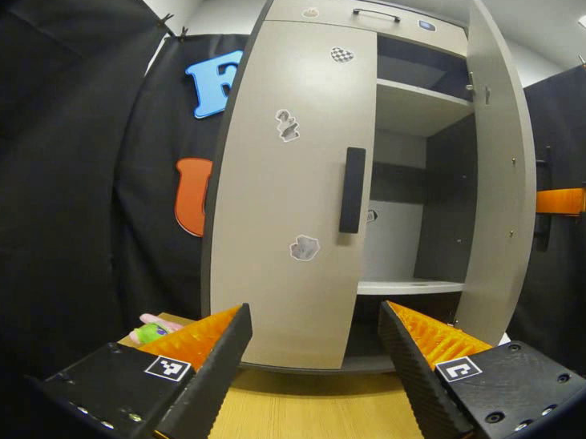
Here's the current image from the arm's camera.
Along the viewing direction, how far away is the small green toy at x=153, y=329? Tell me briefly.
About 44.2 centimetres from the camera.
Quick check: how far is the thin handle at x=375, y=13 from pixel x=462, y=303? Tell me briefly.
73.3 centimetres
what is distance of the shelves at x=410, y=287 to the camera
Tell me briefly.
43.5 centimetres, roughly.
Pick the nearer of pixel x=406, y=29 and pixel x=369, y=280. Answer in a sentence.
The closer one is pixel x=406, y=29.
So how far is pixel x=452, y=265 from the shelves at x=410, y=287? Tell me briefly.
Just about 14.6 centimetres.
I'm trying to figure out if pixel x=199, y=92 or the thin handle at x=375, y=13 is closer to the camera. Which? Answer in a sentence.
The thin handle at x=375, y=13 is the nearer one.
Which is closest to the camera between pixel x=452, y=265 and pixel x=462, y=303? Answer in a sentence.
That would be pixel x=462, y=303.
